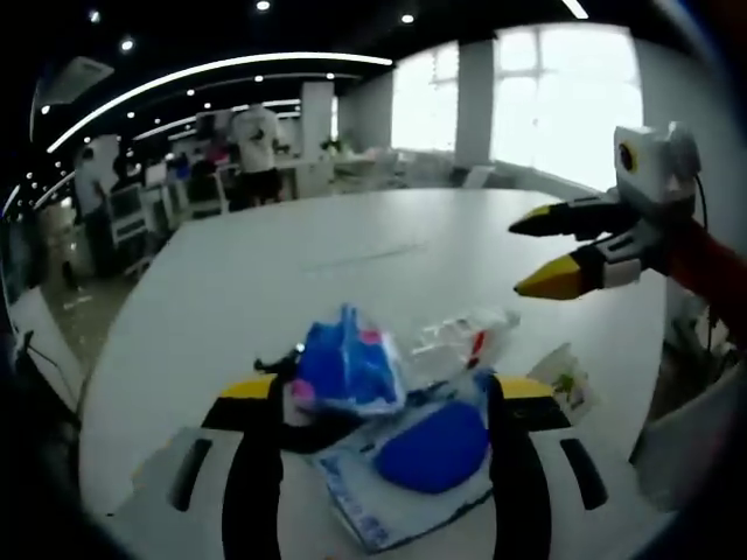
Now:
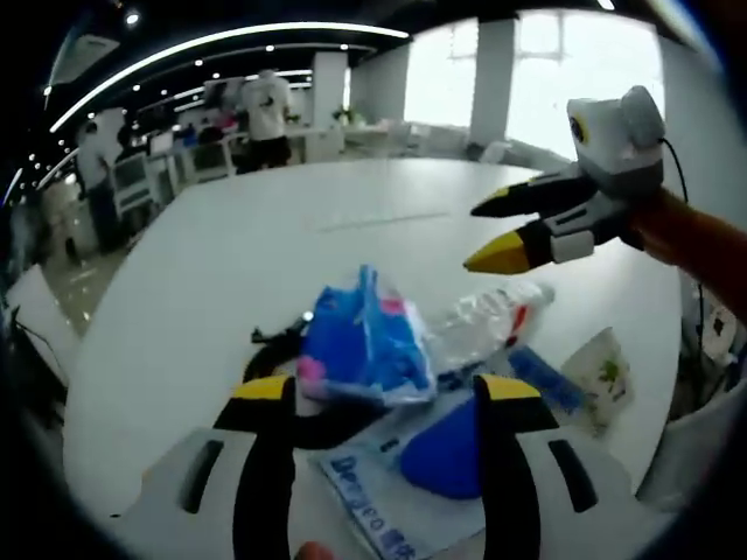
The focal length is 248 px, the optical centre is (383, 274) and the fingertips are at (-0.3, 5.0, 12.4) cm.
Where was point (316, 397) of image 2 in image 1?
[306, 409]
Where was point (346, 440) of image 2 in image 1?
[330, 445]
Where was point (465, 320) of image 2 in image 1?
[428, 347]
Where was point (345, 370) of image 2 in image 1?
[330, 389]
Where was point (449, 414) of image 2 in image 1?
[420, 423]
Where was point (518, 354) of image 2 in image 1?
[481, 372]
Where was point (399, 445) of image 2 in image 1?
[375, 448]
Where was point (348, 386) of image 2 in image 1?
[332, 401]
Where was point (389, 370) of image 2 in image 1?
[364, 389]
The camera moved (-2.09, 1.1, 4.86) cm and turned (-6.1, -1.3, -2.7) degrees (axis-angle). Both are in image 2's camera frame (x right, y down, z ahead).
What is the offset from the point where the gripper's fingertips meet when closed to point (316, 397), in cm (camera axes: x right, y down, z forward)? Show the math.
In image 1: (306, 409)
Lens distortion: too large to triangulate
Estimated depth ≈ 15.4 cm
Right of the camera ≈ -4.7 cm
Down from the camera ≈ 8.6 cm
From the fingertips = (right, down, depth) − fingertips = (-4.7, 8.6, 15.4) − (-0.3, 5.0, 12.4) = (-4.4, 3.6, 3.0) cm
Between the fingers? no
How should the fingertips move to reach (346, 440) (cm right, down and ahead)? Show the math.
In image 1: (330, 445)
Lens distortion: too large to triangulate
Estimated depth ≈ 14.2 cm
Right of the camera ≈ -2.6 cm
Down from the camera ≈ 11.5 cm
From the fingertips = (right, down, depth) − fingertips = (-2.6, 11.5, 14.2) − (-0.3, 5.0, 12.4) = (-2.3, 6.5, 1.8) cm
Between the fingers? no
